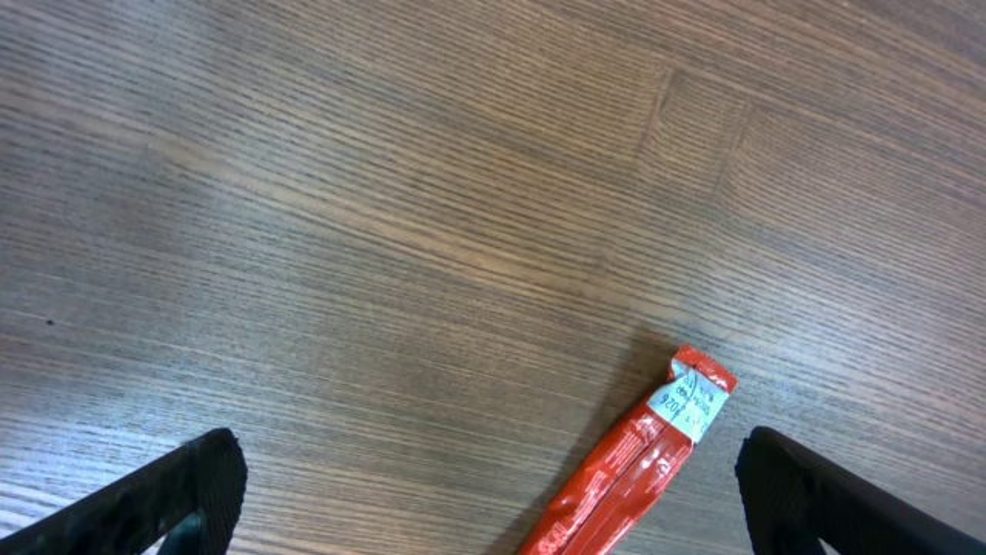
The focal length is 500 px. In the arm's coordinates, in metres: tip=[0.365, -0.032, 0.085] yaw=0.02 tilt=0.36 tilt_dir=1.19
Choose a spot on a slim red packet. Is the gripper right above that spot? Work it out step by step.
Slim red packet: pixel (618, 484)
Spot straight below the gripper: (455, 335)
Offset right in the picture: about 0.064 m
Offset up in the picture: about -0.060 m
Picture right, in the arm's axes = (cos(yaw), sin(yaw)) = (cos(0.02), sin(0.02)) = (1.000, 0.020)
Picture up, in the arm's axes = (-sin(yaw), cos(yaw)) = (-0.020, 1.000)
Move = offset right * picture right + offset up * picture up = 0.064 * (1.000, 0.020) + (-0.060) * (-0.020, 1.000) = (0.065, -0.059) m
Target = tip + move = (0.365, -0.032) + (0.065, -0.059) = (0.430, -0.091) m
Length of the move = sqrt(0.065^2 + (-0.059)^2) = 0.088 m
Lined up (within 0.02 m)? 0.088 >= 0.02, so no
